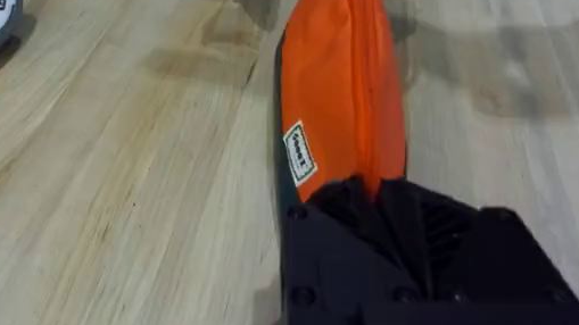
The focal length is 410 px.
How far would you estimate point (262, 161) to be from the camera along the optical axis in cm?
29.8

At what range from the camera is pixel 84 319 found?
223 mm

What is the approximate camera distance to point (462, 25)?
42.4 cm

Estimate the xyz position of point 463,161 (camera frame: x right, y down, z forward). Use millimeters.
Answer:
(131, -1, 317)

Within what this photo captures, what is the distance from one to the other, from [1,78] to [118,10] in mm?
122

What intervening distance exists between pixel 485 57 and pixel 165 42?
0.297 m

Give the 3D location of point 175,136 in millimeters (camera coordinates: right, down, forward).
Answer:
(-84, -19, 303)

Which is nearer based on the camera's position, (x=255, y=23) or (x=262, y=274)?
(x=262, y=274)

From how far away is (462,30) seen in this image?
42.0 cm

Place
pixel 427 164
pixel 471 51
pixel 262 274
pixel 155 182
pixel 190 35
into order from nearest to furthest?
pixel 262 274, pixel 155 182, pixel 427 164, pixel 190 35, pixel 471 51

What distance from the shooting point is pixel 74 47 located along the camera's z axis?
1.151ft

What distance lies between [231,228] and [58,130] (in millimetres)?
151

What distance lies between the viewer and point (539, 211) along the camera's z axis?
0.297 meters

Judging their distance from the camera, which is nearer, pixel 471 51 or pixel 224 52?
pixel 224 52

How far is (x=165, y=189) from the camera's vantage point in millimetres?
277

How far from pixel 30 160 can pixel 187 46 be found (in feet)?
0.526

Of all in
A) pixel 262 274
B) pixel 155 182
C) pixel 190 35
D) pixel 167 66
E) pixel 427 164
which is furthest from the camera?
pixel 190 35

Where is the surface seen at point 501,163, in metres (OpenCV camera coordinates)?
(0.160, 0.000, 0.320)

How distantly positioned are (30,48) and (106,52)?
64mm

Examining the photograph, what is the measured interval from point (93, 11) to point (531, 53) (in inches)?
16.56

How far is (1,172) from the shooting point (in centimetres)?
27.2

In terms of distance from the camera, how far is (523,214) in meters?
0.294

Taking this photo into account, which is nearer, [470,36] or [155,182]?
[155,182]
